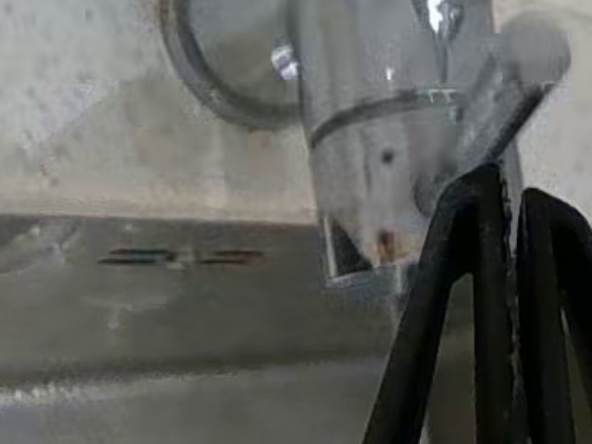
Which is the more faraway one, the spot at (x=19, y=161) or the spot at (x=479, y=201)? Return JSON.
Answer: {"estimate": "spot at (x=19, y=161)"}
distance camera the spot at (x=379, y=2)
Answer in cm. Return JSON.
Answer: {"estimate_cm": 20.1}
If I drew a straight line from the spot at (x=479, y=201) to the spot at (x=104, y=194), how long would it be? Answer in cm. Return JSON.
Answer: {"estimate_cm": 12.2}
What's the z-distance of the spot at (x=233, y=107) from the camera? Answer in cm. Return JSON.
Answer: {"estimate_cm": 25.5}
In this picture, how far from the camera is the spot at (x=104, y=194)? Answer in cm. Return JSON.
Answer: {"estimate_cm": 22.8}
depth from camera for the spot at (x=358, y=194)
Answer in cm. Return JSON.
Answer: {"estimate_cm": 19.5}
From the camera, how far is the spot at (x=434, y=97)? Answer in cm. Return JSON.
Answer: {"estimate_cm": 19.4}
